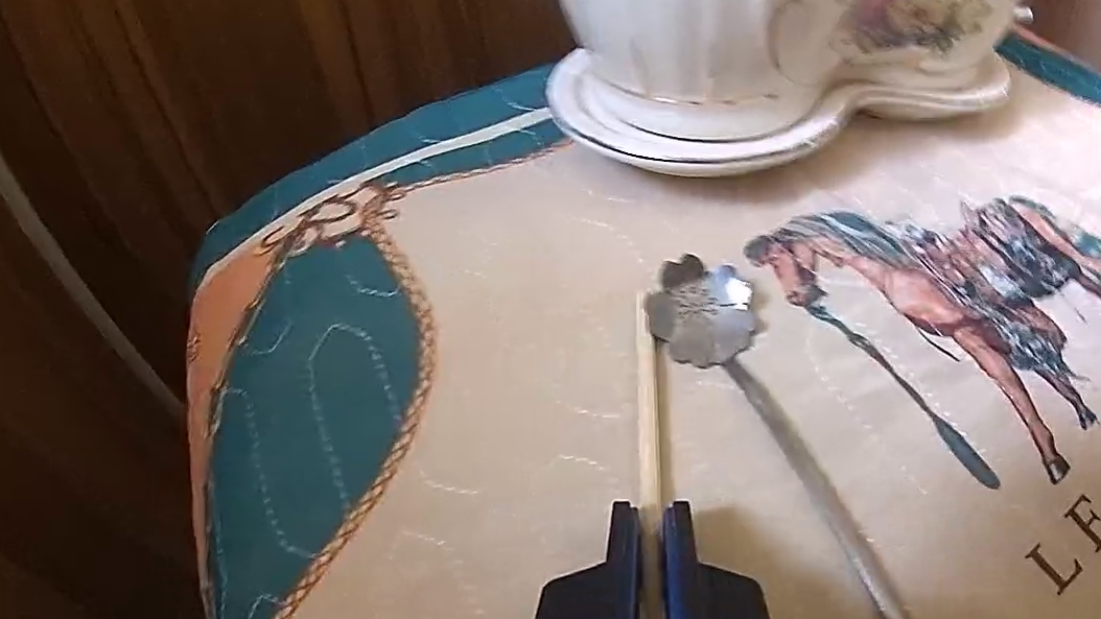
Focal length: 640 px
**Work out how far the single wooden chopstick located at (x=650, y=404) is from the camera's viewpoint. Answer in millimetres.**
148 mm

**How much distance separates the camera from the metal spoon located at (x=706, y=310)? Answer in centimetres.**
15.8 cm

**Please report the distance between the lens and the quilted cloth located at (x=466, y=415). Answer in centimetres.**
14.8 cm

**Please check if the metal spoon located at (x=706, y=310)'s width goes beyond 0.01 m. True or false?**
true

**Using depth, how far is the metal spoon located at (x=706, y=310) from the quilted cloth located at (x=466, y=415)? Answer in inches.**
2.5 in

